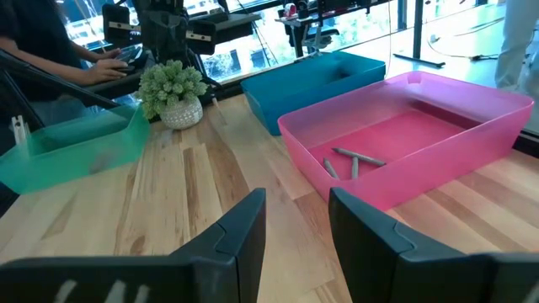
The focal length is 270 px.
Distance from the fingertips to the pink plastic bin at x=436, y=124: 38.9 cm.
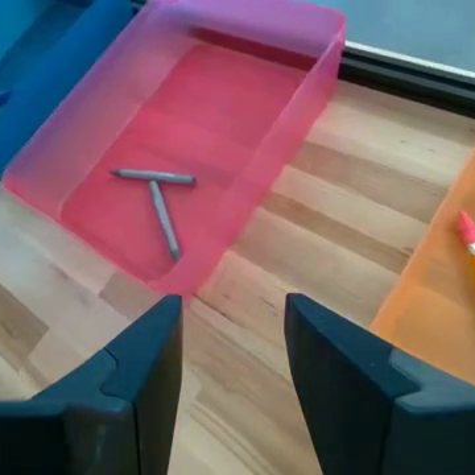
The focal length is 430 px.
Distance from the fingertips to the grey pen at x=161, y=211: 26.1 cm.
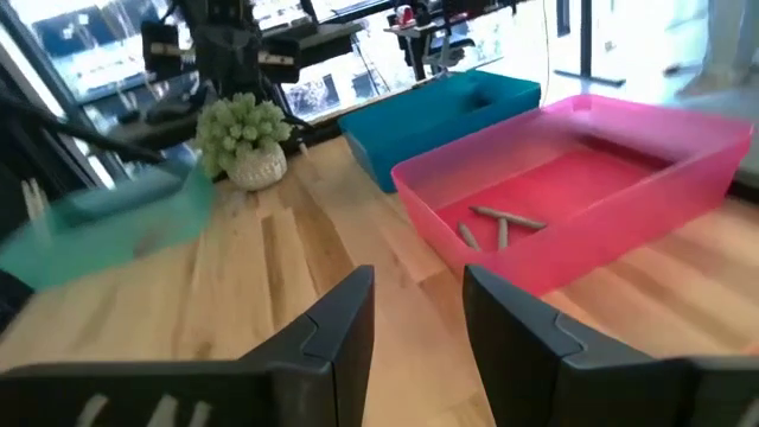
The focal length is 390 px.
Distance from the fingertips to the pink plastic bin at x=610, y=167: 38.9 cm.
